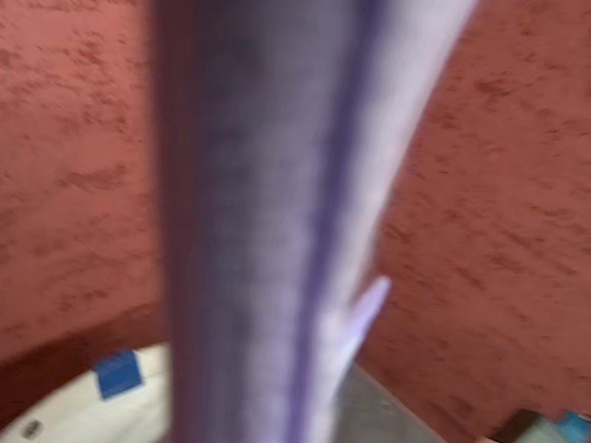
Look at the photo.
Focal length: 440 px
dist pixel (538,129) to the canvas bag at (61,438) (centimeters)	63.0
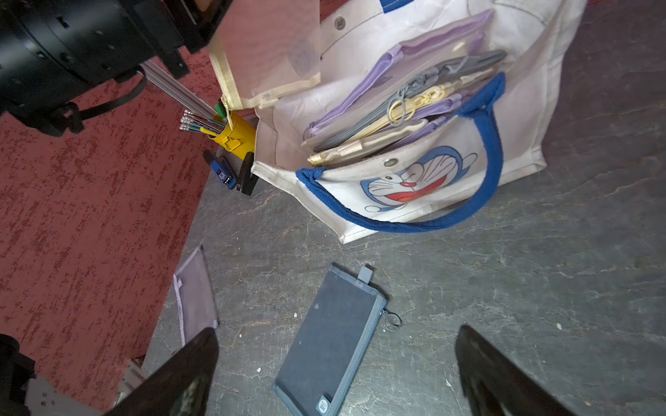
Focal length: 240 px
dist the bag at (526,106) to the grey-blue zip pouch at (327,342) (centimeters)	39.7
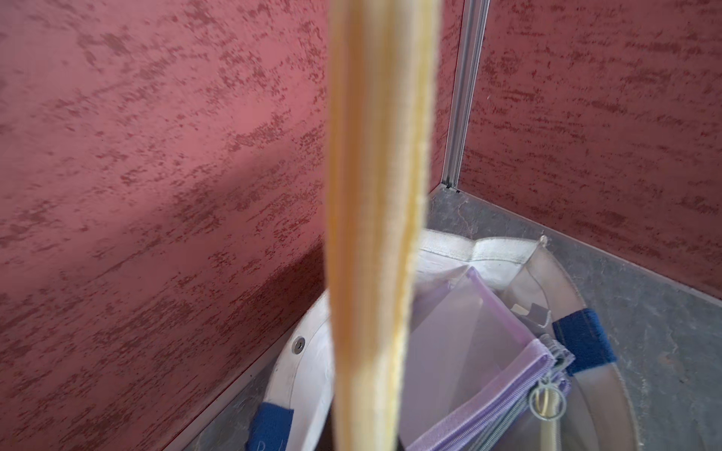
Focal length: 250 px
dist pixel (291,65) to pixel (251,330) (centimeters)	35.5
